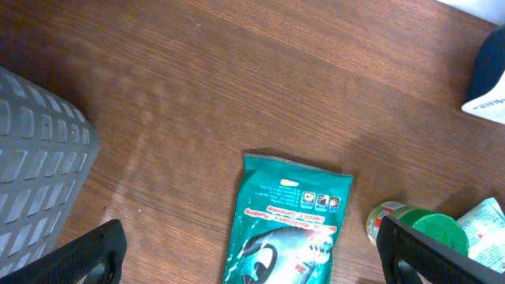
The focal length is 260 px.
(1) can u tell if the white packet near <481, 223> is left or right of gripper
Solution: Right.
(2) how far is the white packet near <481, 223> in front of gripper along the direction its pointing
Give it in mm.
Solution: Around 169 millimeters.
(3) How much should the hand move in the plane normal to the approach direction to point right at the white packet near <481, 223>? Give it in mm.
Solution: Right: 285 millimeters, down: 158 millimeters.
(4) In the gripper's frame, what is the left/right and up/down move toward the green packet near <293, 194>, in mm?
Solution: Right: 50 millimeters, down: 122 millimeters.
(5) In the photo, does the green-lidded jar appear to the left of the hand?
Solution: No.
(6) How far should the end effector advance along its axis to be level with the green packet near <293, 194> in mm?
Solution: Around 182 millimeters.
